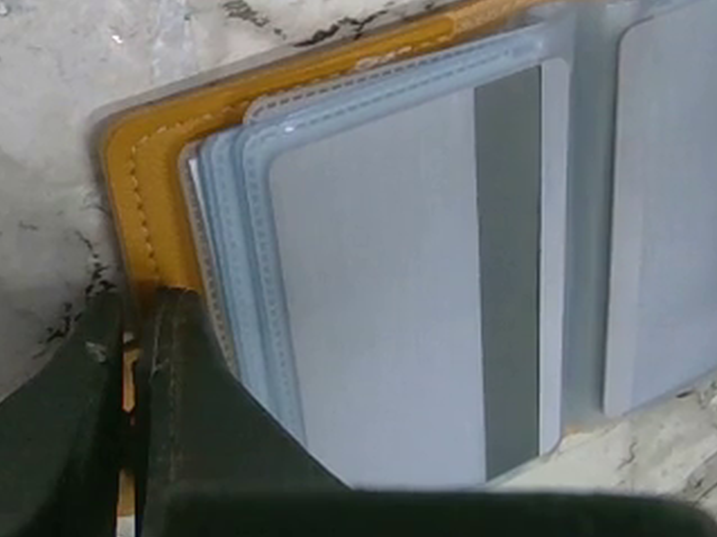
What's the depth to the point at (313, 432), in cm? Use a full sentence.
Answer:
The point at (313, 432) appears at a camera distance of 17.1 cm.
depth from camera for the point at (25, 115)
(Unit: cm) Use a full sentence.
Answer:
The camera is separated from the point at (25, 115) by 12.7 cm.
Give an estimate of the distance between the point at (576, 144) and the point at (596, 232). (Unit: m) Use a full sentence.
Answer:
The vector from the point at (576, 144) to the point at (596, 232) has a length of 0.020 m.
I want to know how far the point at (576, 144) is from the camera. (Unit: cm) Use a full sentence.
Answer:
The point at (576, 144) appears at a camera distance of 17.4 cm.
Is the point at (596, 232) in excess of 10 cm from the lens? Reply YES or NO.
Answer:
YES.
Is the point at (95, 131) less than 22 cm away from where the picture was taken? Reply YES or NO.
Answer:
YES.
